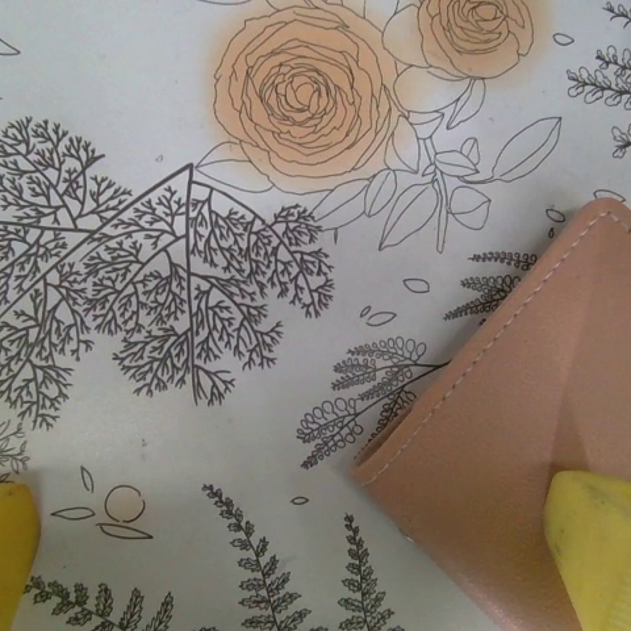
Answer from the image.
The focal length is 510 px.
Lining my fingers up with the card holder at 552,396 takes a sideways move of 49 mm right.
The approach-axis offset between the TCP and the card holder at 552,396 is 9 mm.
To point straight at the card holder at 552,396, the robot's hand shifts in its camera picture up.
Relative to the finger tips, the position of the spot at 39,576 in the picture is lower.
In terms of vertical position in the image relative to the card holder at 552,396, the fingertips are further down.
